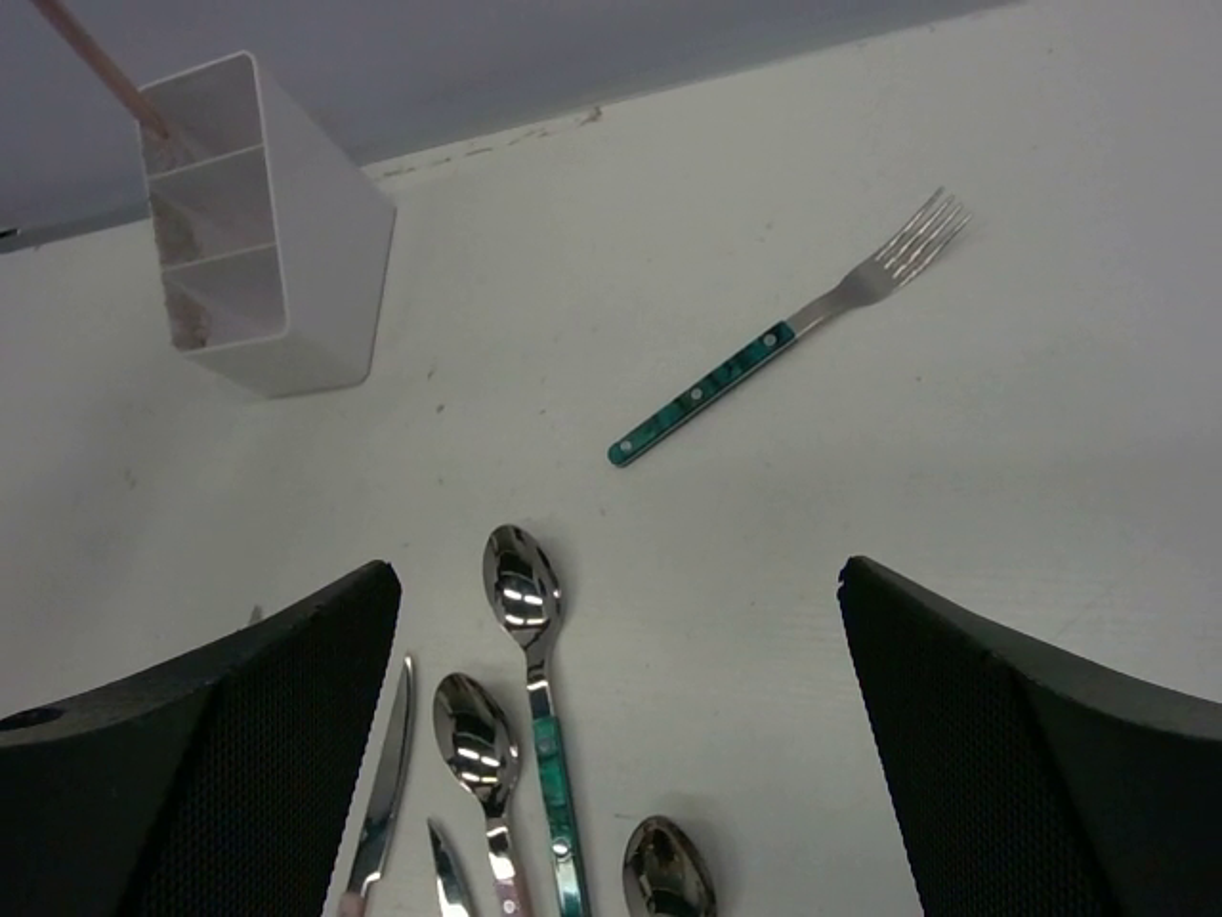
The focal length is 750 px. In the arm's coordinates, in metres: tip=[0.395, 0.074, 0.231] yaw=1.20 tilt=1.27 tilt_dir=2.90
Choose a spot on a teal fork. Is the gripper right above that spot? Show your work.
Teal fork: at (795, 335)
Spot straight below the gripper: (800, 672)
Error right in the image ≈ 0.012 m
Error up in the image ≈ 0.165 m
Image right, in the arm's axes = (cos(yaw), sin(yaw)) = (cos(1.20), sin(1.20)) = (0.362, 0.932)
Image up, in the arm's axes = (-sin(yaw), cos(yaw)) = (-0.932, 0.362)
Move = error right × image right + error up × image up = 0.012 × (0.362, 0.932) + 0.165 × (-0.932, 0.362) = (-0.149, 0.071) m
Goal = tip + move = (0.395, 0.074) + (-0.149, 0.071) = (0.246, 0.145) m
Length of the move = √((-0.149)² + 0.071²) = 0.165 m
Lined up (within 0.02 m)? 0.165 ≥ 0.02, so no
